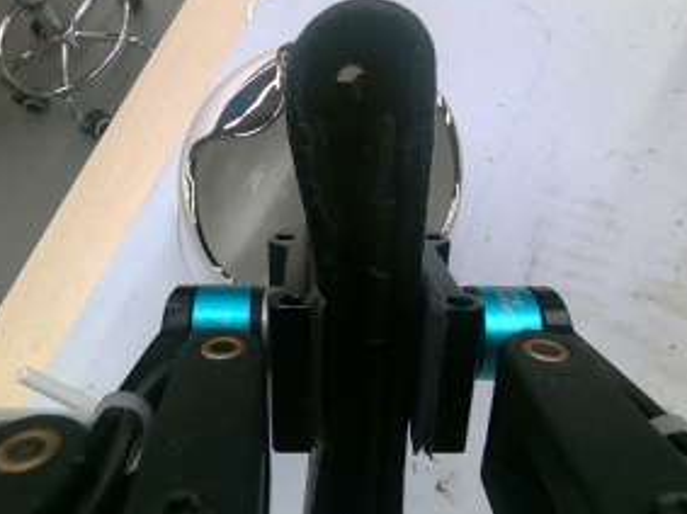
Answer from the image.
**Question:** distance camera the spot at pixel [438, 437]
**Answer:** around 8 cm

**Question:** What depth would a depth sensor at the camera report for the spot at pixel [18, 204]?
**Answer:** around 113 cm

**Question:** Given 56 cm, is the spot at pixel [659, 306] nearer the camera than that?
**Answer:** yes

**Question:** Camera distance of the spot at pixel [219, 260]?
**Answer:** around 24 cm

**Question:** Give me the range from the camera to the spot at pixel [591, 25].
**Answer:** around 34 cm

**Question:** For this image, determine the depth of the spot at pixel [331, 490].
**Answer:** around 9 cm

